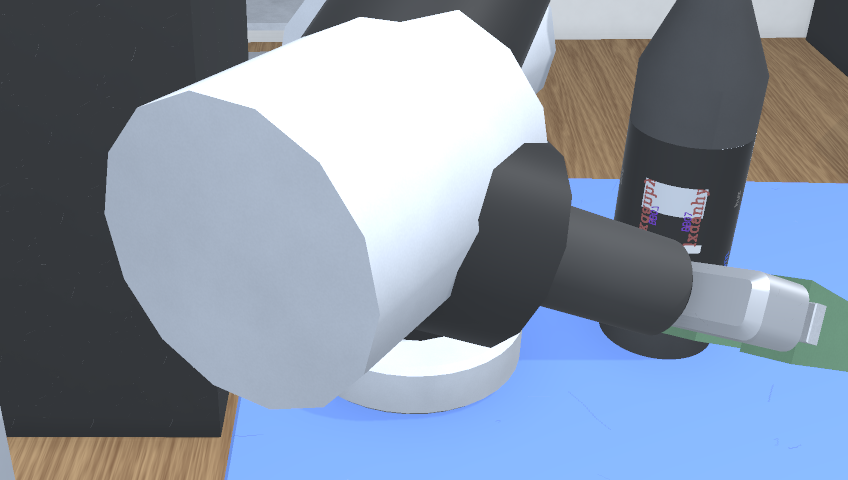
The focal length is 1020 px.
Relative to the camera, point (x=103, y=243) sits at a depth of 134 centimetres.
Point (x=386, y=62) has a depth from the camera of 33 centimetres.
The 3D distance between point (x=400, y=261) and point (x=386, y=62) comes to 7 centimetres.
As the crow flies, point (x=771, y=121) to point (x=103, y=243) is 192 centimetres.
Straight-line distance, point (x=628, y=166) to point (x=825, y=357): 24 centimetres.
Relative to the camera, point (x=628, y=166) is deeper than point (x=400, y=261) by 33 centimetres.
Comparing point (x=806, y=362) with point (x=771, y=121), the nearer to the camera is point (x=806, y=362).
